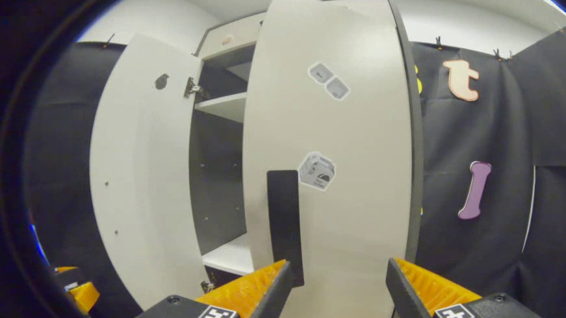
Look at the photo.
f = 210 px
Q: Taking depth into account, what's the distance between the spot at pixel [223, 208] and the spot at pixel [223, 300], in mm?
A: 531 mm.
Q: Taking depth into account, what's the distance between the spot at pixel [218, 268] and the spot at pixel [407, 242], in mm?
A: 441 mm.
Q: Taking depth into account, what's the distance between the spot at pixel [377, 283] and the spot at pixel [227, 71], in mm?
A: 735 mm.
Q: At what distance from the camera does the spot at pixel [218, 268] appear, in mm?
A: 440 mm.
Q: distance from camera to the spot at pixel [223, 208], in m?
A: 0.591 m.
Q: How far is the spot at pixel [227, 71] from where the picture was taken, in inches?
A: 23.4 in.
